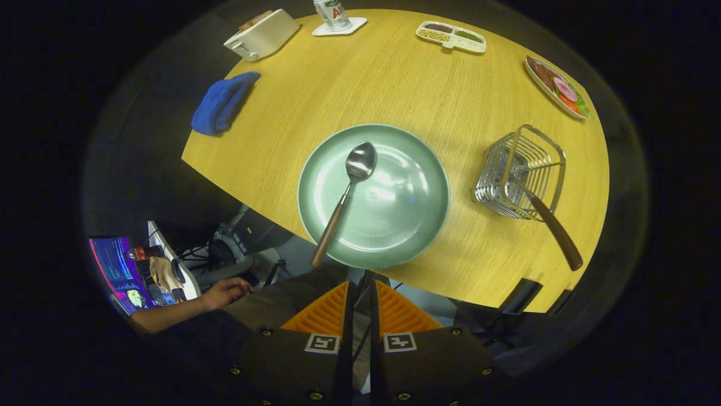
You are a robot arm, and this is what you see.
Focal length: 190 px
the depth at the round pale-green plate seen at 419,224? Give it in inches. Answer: Approximately 9.0 in.
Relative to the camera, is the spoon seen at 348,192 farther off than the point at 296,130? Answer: No.
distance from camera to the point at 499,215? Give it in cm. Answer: That's 21.1 cm.
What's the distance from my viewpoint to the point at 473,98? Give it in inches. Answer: Somewhere near 8.7 in.
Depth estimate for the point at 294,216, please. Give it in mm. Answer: 280 mm or so.
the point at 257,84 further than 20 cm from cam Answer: Yes.
